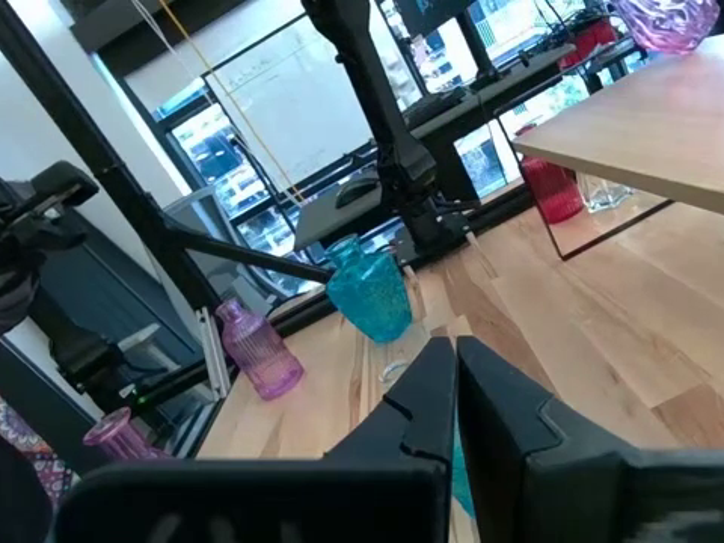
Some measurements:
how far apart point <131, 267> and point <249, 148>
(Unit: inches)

46.9 inches

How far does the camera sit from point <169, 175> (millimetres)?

3438 millimetres

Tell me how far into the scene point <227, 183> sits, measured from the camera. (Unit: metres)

3.528 metres

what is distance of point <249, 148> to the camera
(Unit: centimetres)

341.8 centimetres

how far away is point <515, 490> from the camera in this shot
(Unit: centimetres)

6.2 centimetres

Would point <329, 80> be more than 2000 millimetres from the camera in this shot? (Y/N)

Y

